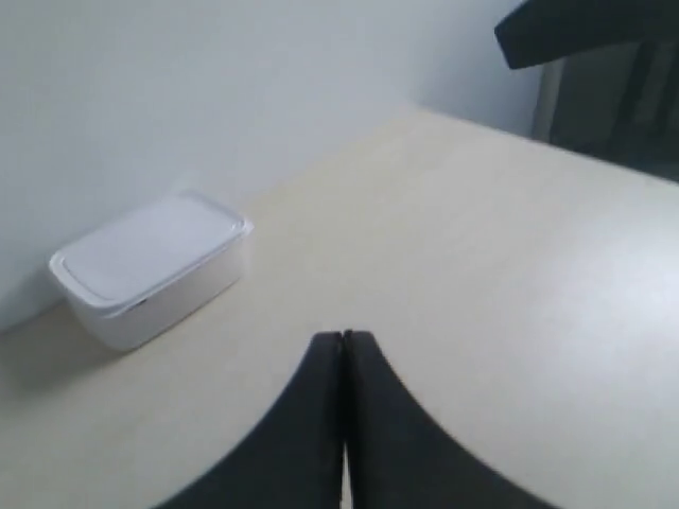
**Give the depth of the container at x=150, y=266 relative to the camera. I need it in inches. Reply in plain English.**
The depth is 20.5 in.

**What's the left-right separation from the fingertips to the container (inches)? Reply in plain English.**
Should be 7.4 in left.

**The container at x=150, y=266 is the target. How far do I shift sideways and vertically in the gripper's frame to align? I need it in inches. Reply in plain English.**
It's 7.4 in left and 5.7 in down in the gripper's frame.

